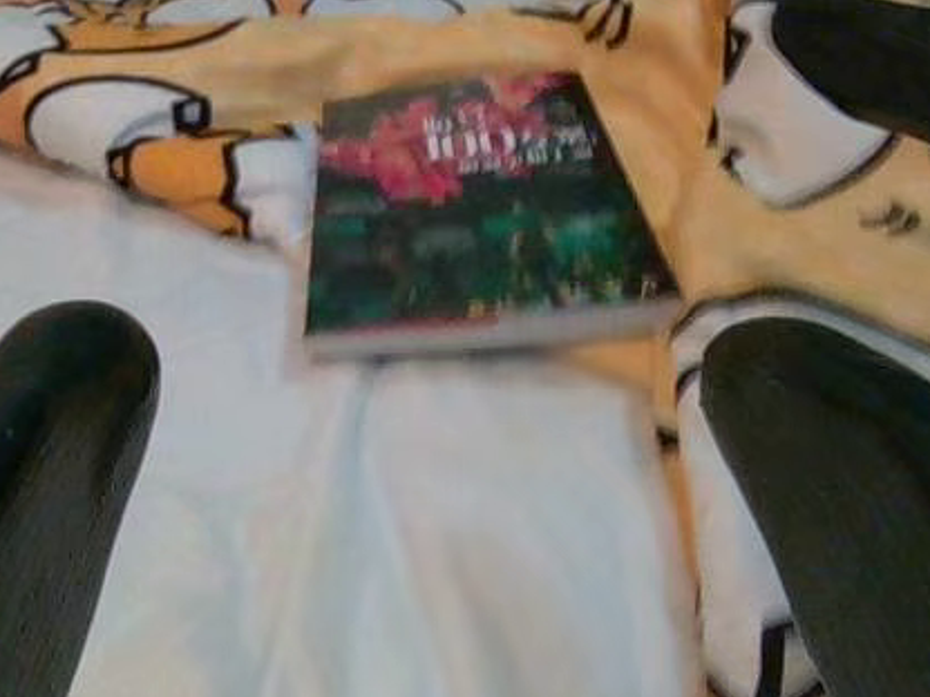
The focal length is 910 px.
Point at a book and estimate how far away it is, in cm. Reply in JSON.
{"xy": [477, 224], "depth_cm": 38.3}
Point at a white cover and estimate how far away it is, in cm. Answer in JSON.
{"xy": [392, 595], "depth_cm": 27.4}
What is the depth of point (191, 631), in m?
0.264
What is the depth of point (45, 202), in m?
0.449
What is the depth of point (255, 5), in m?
0.637
